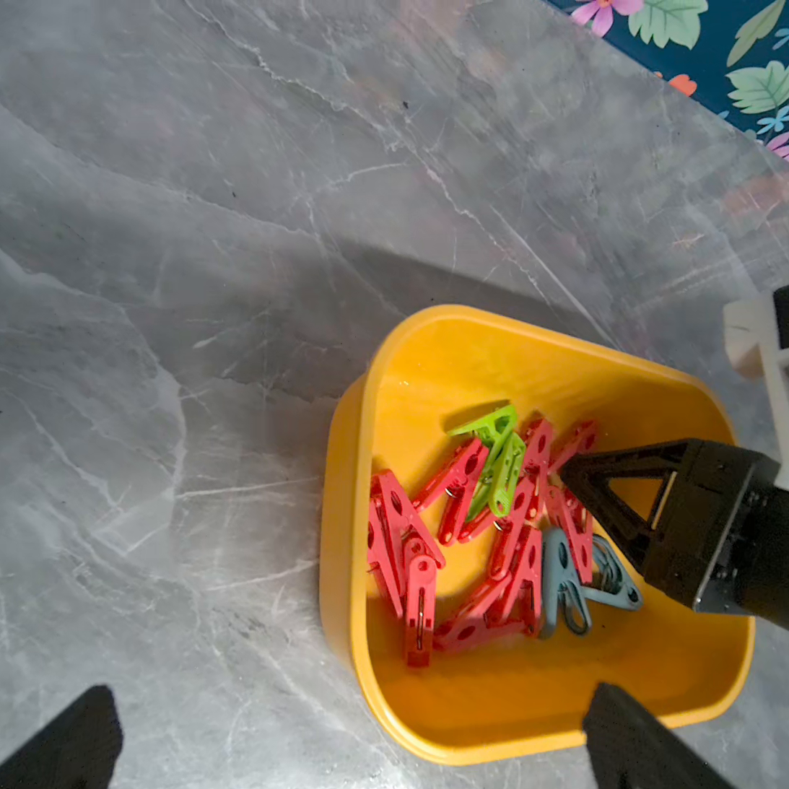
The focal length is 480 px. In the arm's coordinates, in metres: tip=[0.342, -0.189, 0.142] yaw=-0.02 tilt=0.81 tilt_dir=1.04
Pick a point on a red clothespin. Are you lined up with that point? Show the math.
Red clothespin: pixel (421, 569)
Going straight down, the gripper lands at: (230, 622)
Error right in the image ≈ 0.086 m
Error up in the image ≈ 0.019 m
Image right, in the arm's axes = (cos(yaw), sin(yaw)) = (cos(-0.02), sin(-0.02)) = (1.000, -0.020)
Image up, in the arm's axes = (-sin(yaw), cos(yaw)) = (0.020, 1.000)
Move = error right * image right + error up * image up = 0.086 * (1.000, -0.020) + 0.019 * (0.020, 1.000) = (0.086, 0.017) m
Goal = tip + move = (0.342, -0.189) + (0.086, 0.017) = (0.428, -0.172) m
Distance to move = sqrt(0.086^2 + 0.017^2) = 0.088 m
Lined up (within 0.02 m)? 0.088 >= 0.02, so no
